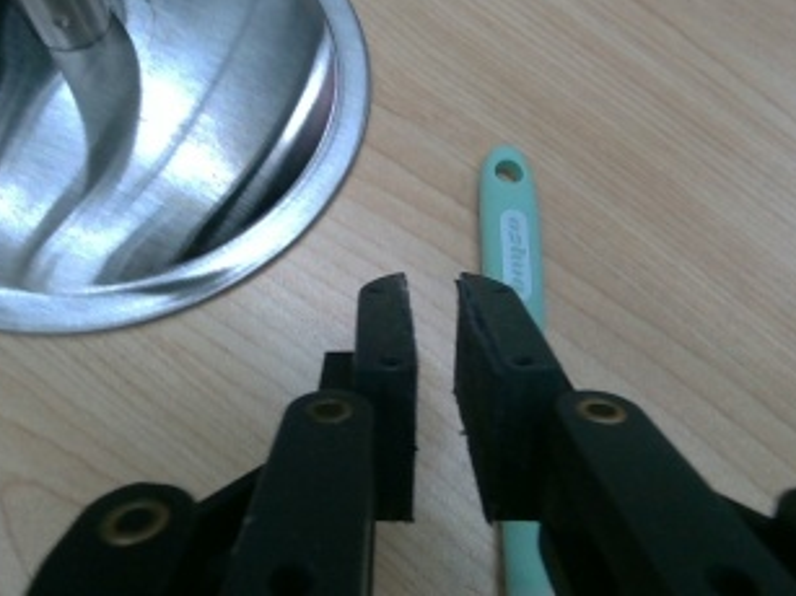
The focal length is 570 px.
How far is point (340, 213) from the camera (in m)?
0.15
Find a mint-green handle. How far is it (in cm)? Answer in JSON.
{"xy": [506, 190], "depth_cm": 14.8}
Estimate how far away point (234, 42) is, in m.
0.16
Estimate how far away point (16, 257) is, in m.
0.13
